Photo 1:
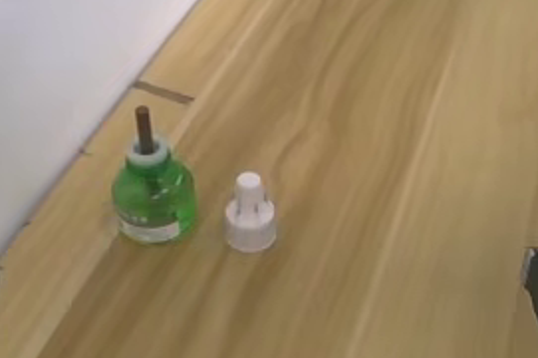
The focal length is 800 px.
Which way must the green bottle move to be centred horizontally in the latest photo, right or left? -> right
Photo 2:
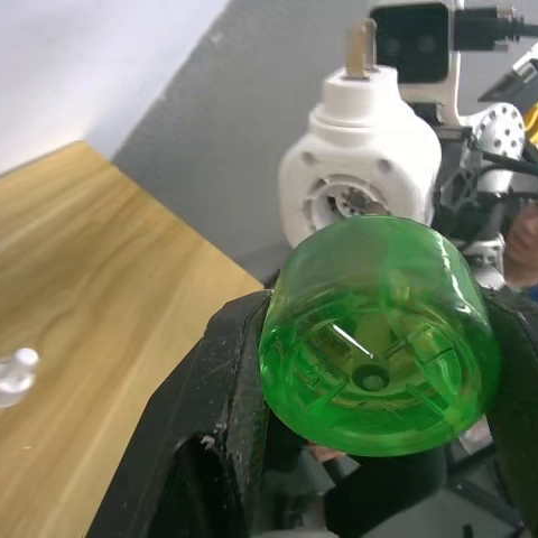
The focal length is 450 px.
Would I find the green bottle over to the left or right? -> right
